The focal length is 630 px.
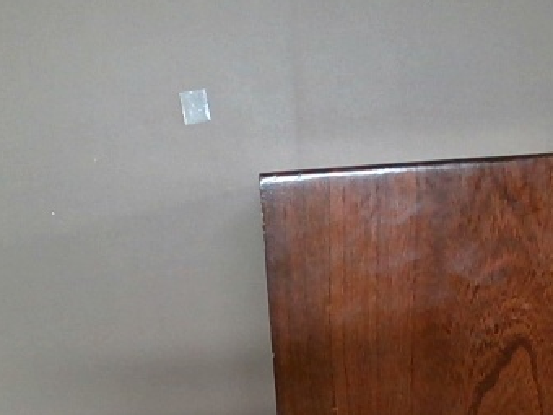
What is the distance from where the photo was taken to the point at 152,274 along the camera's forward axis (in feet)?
1.94

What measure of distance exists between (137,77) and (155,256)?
0.16m

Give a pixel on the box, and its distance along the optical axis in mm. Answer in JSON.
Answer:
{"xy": [470, 410], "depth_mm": 386}

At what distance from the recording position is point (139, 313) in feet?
1.94

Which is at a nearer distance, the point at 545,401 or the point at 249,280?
the point at 545,401

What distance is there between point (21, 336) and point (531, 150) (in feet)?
1.68

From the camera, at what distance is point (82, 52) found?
1.934 ft

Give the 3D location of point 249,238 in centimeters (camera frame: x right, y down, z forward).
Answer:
(-2.5, 3.0, 59.2)

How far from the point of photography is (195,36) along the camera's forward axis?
59.1cm

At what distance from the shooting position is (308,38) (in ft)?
1.94

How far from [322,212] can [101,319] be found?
301mm

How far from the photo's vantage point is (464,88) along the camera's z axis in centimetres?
59.4

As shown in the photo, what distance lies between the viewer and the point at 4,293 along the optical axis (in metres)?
0.59

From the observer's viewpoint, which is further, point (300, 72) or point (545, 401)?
point (300, 72)

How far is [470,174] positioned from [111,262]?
1.143 ft

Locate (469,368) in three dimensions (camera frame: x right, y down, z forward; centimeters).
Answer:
(12.1, 10.1, 38.6)

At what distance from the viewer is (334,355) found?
0.39m
